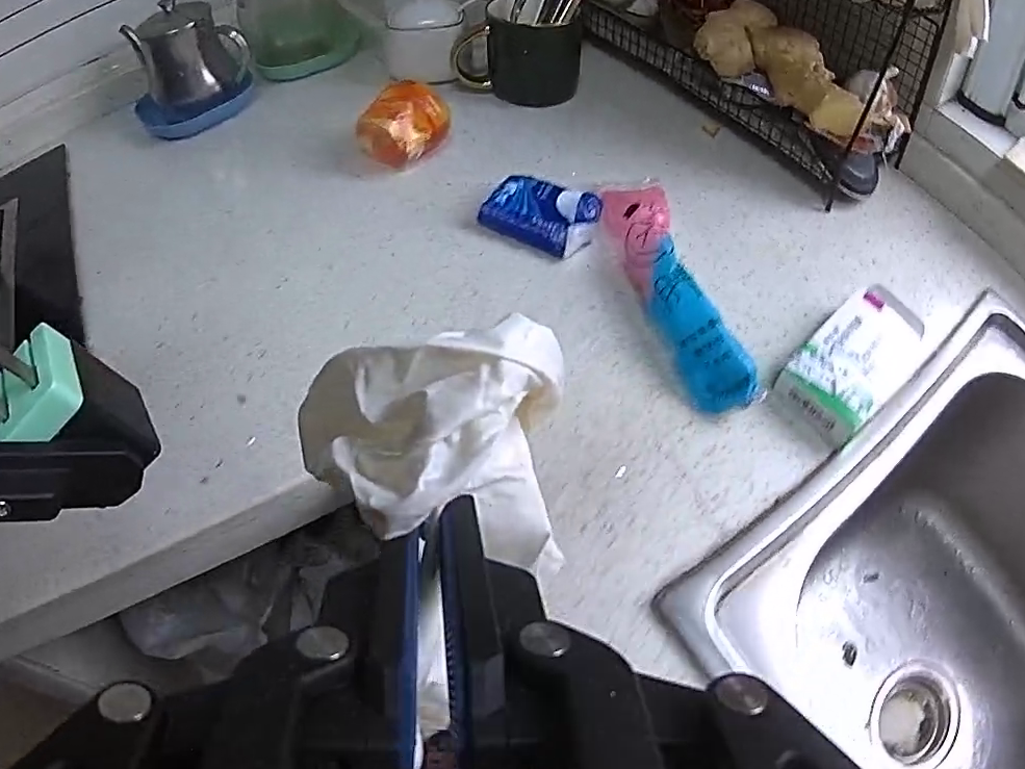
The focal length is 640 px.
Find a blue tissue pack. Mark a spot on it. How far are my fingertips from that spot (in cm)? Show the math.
Where the fingertips would meet: pixel (426, 526), depth ≈ 12.9 cm
Blue tissue pack: pixel (551, 216), depth ≈ 40.9 cm
Forward = object depth − fingertip depth = 40.9 − 12.9 = 28.0 cm
Right of the fingertips ≈ 8.5 cm
Down from the fingertips ≈ -12.6 cm
Distance = √(forward² + right² + down²) = √(28.0² + 8.5² + (-12.6)²) = 31.9 cm
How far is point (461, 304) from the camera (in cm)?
39.6
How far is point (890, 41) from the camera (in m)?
0.389
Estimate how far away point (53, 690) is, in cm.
40.8
